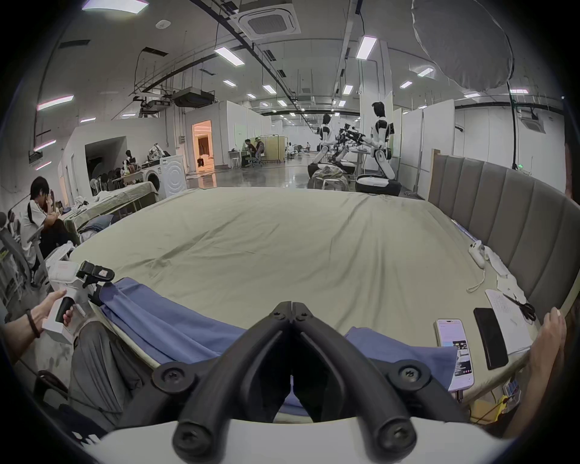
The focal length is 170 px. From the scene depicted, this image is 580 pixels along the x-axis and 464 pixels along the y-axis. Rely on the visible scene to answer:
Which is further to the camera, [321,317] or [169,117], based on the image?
[169,117]

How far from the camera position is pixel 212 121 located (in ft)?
19.48

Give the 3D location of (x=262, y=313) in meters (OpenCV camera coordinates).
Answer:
(-0.050, 0.146, 0.287)

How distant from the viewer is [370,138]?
1992 millimetres

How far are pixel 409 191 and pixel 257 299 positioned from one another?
3.72 metres

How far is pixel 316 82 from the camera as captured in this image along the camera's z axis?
19.829ft

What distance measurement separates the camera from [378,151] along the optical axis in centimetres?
216.8

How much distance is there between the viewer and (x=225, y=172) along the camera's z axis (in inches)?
241.05

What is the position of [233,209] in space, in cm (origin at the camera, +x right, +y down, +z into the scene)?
(-27.0, -10.7, 78.2)

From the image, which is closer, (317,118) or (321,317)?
(321,317)

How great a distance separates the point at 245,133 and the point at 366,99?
553.8 cm

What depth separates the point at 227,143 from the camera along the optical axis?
636.3 centimetres

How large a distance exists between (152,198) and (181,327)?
222.7cm

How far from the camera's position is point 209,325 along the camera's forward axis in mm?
239

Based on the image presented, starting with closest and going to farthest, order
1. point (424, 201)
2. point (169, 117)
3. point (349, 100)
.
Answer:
point (424, 201)
point (169, 117)
point (349, 100)

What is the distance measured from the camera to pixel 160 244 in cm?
49.4

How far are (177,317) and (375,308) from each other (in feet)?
1.22

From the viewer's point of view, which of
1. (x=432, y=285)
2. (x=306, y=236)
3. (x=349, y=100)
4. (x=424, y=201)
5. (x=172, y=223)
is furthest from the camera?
(x=349, y=100)

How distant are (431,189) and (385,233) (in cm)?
76.4

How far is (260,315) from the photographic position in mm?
282

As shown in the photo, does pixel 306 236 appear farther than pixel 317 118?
No

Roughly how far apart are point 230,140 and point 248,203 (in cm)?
712.6

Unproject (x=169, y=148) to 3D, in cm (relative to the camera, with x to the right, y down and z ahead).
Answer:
(-530.8, -367.4, 574.3)
